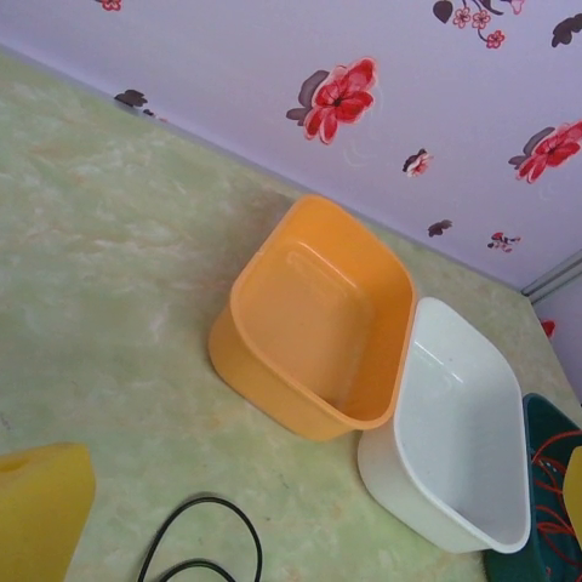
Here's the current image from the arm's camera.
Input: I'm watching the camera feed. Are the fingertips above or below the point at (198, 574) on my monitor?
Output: Above.
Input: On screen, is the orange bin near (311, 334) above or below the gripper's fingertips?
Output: Above.
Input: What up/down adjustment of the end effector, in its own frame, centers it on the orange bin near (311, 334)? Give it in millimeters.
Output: Down 195 mm.
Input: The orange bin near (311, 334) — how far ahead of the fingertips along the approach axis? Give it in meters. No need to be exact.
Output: Around 0.32 m.
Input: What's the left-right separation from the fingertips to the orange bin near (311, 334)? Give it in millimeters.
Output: Left 19 mm.
